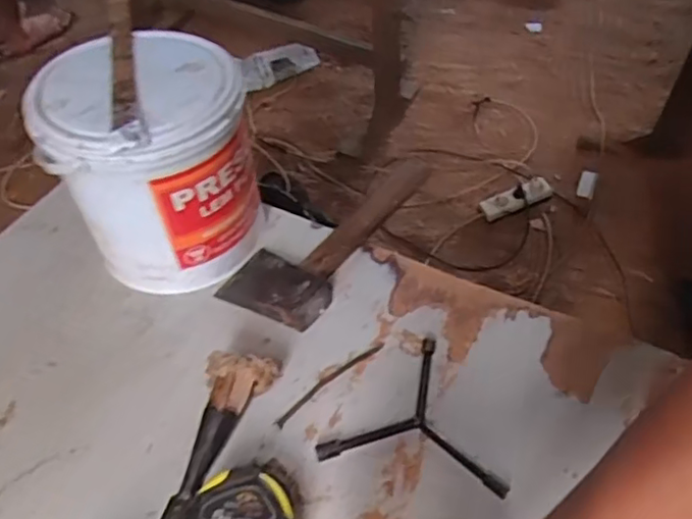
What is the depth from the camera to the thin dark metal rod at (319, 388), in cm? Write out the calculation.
Opposite edges: (274, 425), (378, 342)
Real size across the line of sight ≈ 12.5 cm
Size in the image = √((378 - 274)² + (425 - 342)²) = 133 px
Focal length ≈ 630 px
Distance from the camera = focal length × real size / size in the image = 630 × 12.5 / 133 = 59.2 cm
